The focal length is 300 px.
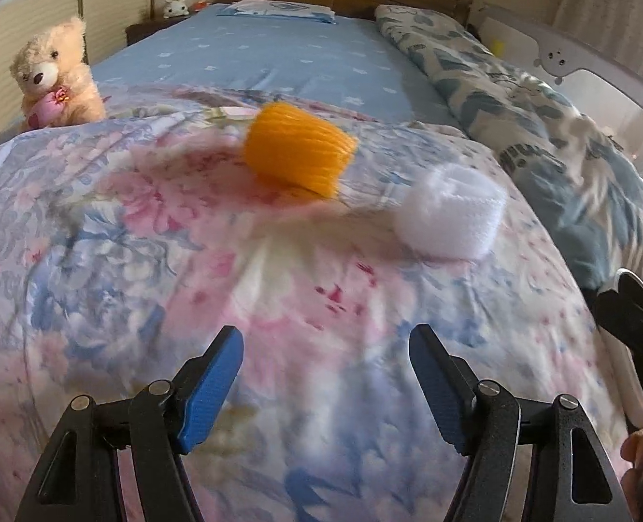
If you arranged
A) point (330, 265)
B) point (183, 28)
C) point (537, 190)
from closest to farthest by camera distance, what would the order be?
point (330, 265)
point (537, 190)
point (183, 28)

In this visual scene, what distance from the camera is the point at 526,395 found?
15.0 centimetres

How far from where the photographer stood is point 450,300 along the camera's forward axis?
0.190 metres

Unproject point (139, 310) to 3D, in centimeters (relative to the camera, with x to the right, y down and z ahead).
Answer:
(-10.9, 3.0, 15.3)

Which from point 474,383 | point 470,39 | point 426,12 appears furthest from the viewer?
point 426,12

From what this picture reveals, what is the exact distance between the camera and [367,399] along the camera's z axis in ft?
0.473

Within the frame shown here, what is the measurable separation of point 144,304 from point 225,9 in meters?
1.884

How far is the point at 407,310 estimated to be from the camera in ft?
0.593

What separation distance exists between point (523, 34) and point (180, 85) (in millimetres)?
1718

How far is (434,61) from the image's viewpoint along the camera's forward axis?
78.8cm

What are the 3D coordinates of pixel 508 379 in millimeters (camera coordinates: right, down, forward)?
(123, 79, 157)

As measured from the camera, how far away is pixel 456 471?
0.395 feet

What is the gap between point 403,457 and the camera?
126 mm

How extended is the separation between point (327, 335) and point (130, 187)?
0.201 meters

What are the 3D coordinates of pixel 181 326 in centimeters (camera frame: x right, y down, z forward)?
(-7.9, 3.7, 15.3)

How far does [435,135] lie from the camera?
341mm

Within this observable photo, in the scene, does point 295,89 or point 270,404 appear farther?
point 295,89

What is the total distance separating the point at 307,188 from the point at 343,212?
34 mm

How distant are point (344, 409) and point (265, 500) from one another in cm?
6.3

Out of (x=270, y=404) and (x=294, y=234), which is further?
(x=294, y=234)

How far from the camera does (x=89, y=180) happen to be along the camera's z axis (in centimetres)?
21.0

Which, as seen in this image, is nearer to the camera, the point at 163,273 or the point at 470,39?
the point at 163,273

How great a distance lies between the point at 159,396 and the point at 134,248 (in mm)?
145
